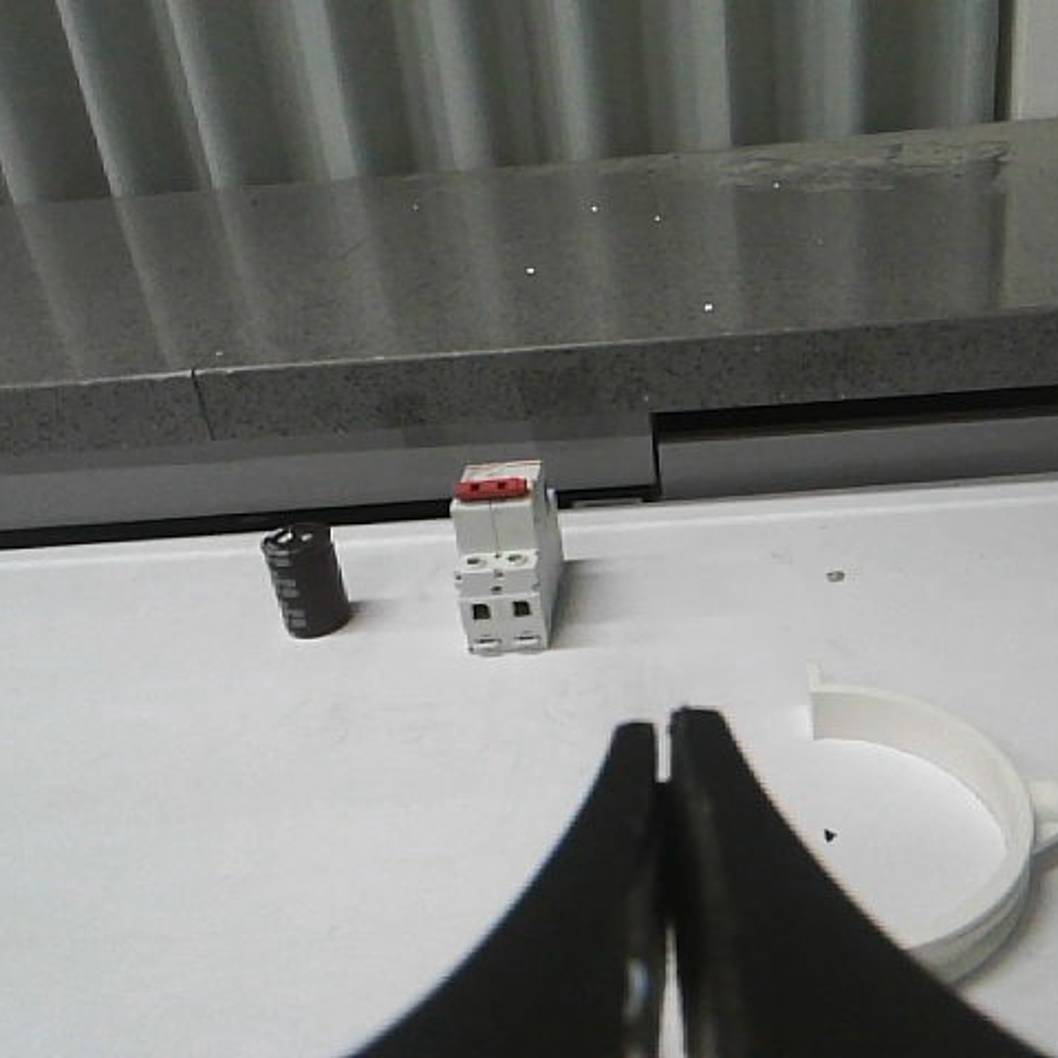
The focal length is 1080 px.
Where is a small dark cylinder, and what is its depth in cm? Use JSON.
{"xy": [300, 556], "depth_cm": 48.1}
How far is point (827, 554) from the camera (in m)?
0.526
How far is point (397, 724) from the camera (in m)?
0.436
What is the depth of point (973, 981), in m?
0.305
